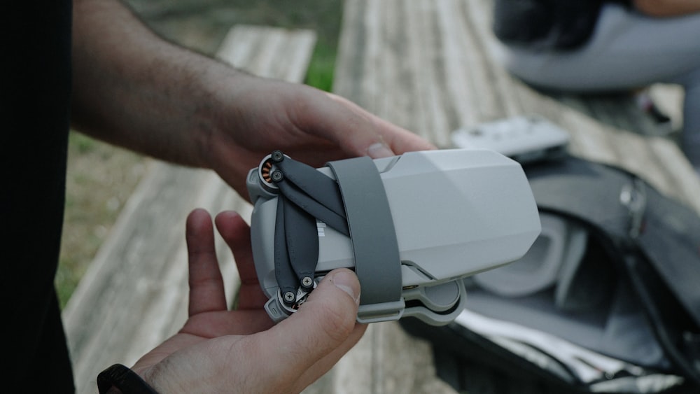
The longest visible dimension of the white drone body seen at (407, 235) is 0.152 m.
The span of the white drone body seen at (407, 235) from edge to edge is 0.086 m.
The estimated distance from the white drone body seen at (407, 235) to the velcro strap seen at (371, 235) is 0.020 m.
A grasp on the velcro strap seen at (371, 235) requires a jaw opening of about 0.023 m.
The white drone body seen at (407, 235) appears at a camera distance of 0.451 m.
